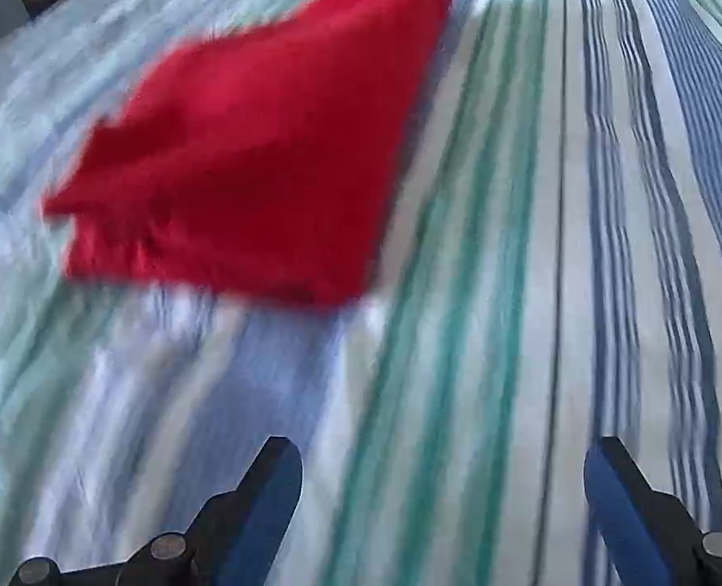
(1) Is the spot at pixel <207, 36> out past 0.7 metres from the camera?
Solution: No.
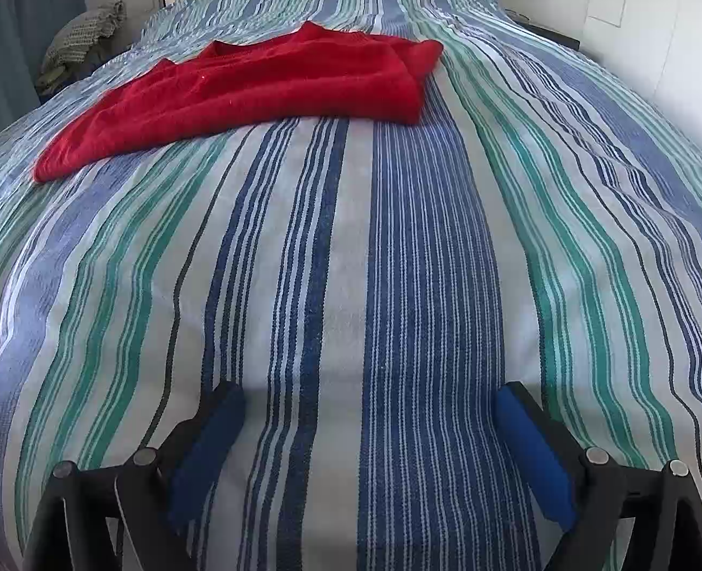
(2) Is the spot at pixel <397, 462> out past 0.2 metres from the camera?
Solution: No.
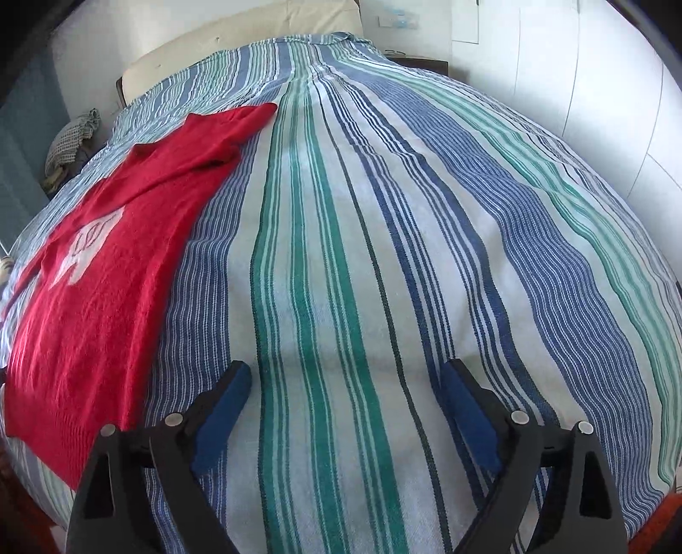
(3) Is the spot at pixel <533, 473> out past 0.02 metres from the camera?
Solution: Yes.
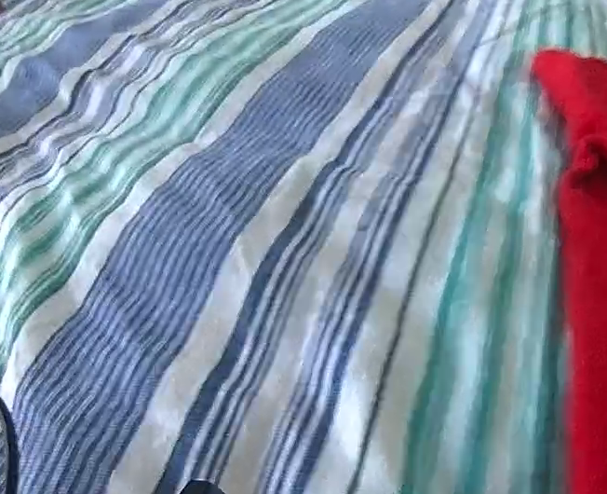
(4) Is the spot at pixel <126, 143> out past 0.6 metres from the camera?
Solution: No.
